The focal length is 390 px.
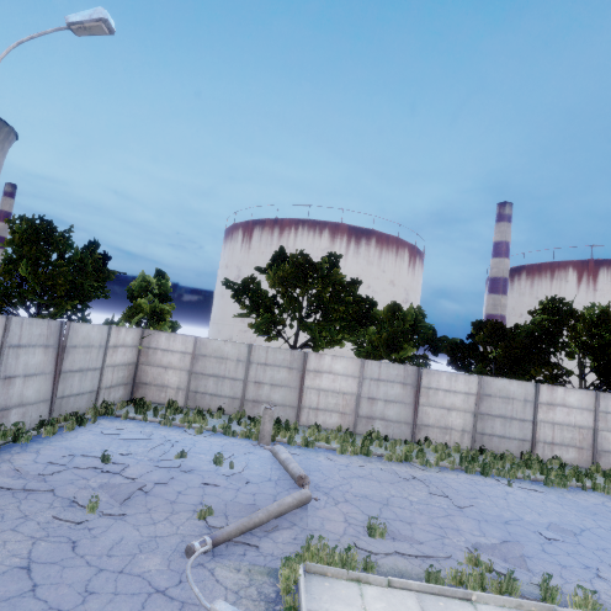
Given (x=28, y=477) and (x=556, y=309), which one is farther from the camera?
(x=556, y=309)

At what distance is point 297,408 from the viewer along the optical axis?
65.7 feet

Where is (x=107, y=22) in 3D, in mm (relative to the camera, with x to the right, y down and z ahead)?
(-4076, -5812, 7986)

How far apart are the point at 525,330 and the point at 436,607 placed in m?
21.2

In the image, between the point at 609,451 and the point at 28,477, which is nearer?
the point at 28,477

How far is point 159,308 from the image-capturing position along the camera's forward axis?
21.9 metres

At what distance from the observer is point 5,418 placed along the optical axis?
39.4ft

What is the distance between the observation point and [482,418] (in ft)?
64.9

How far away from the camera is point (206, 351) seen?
2034cm

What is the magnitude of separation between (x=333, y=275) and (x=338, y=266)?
2.31 metres

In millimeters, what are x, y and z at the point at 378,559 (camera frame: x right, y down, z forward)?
(1486, 5186, 8108)

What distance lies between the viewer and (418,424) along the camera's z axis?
19772 millimetres

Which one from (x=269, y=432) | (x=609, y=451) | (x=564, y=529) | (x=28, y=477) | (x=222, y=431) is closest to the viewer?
(x=28, y=477)

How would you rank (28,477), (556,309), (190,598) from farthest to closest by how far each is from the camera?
(556,309) > (28,477) > (190,598)

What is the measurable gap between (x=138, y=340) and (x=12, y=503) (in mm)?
12518

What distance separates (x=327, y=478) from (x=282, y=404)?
25.2 ft

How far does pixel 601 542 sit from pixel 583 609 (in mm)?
4554

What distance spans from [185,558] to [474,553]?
6.20m

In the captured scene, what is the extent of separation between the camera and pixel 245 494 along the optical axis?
1043 cm

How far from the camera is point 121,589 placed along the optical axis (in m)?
6.11

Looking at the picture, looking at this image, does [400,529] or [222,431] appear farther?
[222,431]

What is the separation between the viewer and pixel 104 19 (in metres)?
7.88

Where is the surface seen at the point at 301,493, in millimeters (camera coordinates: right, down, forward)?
(-118, 4847, 10204)
